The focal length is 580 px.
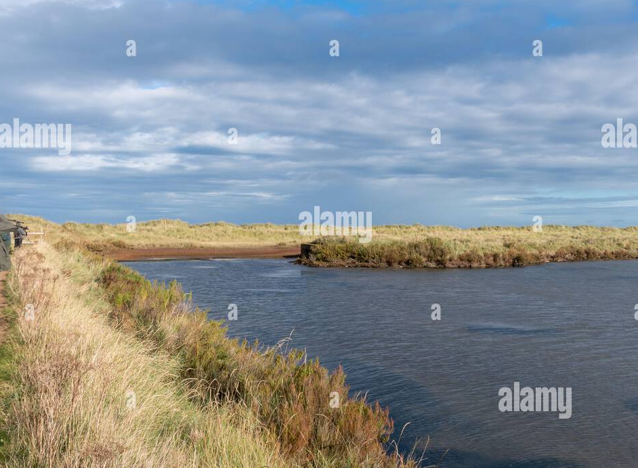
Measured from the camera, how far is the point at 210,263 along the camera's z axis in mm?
40934

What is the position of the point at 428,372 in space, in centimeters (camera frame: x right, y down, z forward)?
(224, 285, 1159)

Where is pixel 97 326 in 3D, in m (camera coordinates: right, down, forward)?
(-4.06, 1.72, 10.63)

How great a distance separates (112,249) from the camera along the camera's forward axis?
165 ft

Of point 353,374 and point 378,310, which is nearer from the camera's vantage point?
point 353,374

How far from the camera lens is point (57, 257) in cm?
2505

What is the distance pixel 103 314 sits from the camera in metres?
13.1

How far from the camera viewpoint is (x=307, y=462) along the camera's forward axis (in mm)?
6436

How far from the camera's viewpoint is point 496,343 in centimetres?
1421

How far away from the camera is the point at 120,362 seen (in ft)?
27.6

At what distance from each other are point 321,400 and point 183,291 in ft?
55.4

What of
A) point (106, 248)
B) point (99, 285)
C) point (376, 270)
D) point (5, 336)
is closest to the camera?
point (5, 336)

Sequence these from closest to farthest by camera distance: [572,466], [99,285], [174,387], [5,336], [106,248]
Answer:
[572,466]
[174,387]
[5,336]
[99,285]
[106,248]

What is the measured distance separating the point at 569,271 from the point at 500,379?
85.8ft

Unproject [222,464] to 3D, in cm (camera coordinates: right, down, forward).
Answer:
(-93, 223, 549)

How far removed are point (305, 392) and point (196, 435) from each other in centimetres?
227

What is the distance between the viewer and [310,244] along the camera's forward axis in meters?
42.2

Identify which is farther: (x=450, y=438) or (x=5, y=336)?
(x=5, y=336)

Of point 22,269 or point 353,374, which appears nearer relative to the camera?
point 353,374

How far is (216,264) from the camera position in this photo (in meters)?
39.6

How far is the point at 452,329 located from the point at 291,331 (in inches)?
178

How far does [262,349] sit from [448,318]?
7.25 meters

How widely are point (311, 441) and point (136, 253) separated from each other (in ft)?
145
